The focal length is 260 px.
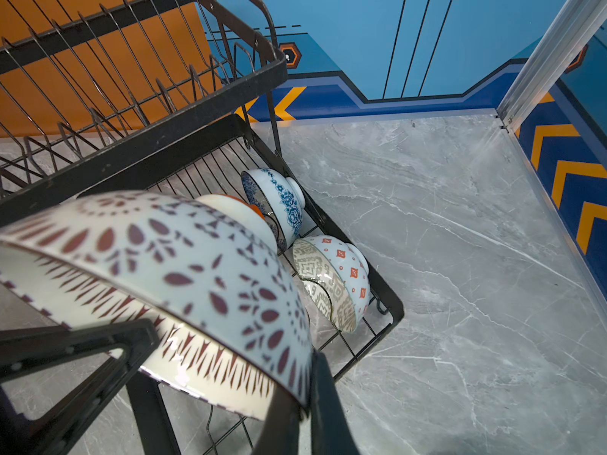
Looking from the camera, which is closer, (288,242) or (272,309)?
(272,309)

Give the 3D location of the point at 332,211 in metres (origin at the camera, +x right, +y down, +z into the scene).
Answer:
(0.049, -0.027, 0.428)

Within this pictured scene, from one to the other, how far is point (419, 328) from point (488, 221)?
0.666 ft

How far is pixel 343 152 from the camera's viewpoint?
1.588 feet

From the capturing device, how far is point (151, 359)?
0.139 meters

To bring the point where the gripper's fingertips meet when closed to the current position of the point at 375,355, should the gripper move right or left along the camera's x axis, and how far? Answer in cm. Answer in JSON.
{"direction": "right", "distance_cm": 9.3}

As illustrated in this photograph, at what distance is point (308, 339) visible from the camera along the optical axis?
0.284 ft

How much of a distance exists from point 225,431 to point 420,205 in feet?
1.319

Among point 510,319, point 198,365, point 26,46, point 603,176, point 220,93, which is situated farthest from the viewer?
point 603,176

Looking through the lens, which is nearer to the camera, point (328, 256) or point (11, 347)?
point (11, 347)

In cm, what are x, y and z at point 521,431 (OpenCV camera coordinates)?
(24.3, 21.2, 28.9)

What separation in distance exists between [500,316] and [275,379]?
1.288 ft

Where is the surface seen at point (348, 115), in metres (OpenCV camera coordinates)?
(0.099, -0.232, 0.555)

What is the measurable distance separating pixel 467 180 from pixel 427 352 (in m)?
0.282

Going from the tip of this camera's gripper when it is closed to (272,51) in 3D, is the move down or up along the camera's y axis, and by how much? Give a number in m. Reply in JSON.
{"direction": "up", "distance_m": 0.186}

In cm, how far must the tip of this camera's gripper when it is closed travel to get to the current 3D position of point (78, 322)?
10.2

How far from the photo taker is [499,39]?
1.412ft

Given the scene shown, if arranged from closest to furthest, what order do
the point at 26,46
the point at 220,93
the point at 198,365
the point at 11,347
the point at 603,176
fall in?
the point at 11,347, the point at 198,365, the point at 220,93, the point at 26,46, the point at 603,176

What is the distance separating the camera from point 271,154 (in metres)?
0.403

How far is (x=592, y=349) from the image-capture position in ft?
1.047

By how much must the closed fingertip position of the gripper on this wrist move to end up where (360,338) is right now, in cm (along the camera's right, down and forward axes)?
(7.6, 8.8, 24.4)

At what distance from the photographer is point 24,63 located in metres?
0.246

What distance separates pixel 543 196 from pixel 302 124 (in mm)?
458

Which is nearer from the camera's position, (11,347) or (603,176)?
(11,347)

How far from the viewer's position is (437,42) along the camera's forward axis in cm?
43.4

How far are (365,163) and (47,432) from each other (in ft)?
1.524

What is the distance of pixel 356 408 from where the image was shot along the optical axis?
307 mm
